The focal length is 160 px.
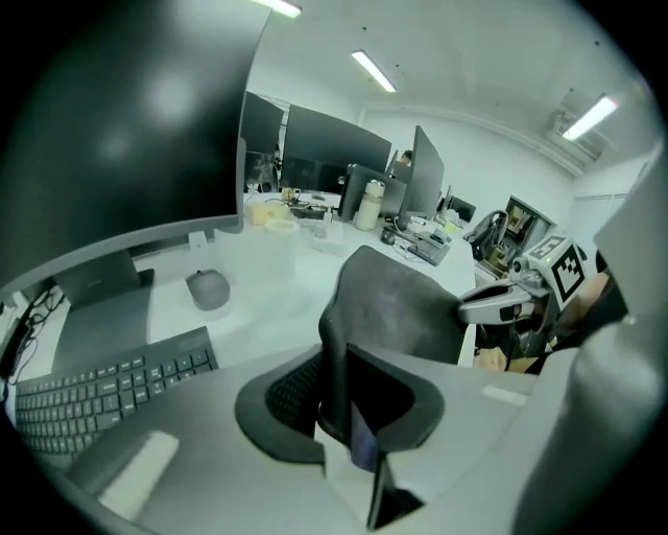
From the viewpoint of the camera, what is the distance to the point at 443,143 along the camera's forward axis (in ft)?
7.69

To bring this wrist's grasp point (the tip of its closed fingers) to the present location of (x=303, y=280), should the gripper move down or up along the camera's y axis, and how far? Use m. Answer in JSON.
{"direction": "up", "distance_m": 0.024}

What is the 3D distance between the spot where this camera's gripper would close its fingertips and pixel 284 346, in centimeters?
11.7

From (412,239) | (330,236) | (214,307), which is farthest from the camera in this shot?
(412,239)

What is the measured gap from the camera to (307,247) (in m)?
0.43

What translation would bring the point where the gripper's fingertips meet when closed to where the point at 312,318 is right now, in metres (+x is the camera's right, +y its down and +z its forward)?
(-0.041, 0.028, 0.127)

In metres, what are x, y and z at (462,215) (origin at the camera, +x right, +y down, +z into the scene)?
(2.425, -0.948, 2.400)

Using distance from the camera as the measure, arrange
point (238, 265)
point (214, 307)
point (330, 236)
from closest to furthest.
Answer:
point (214, 307) < point (238, 265) < point (330, 236)

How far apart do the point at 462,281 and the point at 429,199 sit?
441 millimetres

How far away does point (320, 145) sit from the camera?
0.62m

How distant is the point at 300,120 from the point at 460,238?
1.48 meters

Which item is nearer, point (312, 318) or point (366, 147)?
point (312, 318)

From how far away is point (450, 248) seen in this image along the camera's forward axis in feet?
2.52

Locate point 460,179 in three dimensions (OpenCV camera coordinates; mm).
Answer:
(2507, -1720, 2375)

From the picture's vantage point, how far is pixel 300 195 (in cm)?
102.3

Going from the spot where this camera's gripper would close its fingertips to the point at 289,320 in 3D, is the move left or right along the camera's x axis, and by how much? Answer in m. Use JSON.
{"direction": "left", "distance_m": 0.074}

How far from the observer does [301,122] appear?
522 mm

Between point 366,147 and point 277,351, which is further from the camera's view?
point 366,147

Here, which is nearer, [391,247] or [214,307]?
[214,307]

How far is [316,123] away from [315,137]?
6.3 cm

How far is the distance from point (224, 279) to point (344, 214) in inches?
21.28

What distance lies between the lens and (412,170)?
0.45m

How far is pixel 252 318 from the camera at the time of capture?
211 mm

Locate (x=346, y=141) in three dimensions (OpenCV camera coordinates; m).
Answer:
(0.060, -0.614, 0.656)

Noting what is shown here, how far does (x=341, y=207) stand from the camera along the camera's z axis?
63.5cm

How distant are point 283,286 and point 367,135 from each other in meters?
0.88

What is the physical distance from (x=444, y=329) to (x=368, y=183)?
583mm
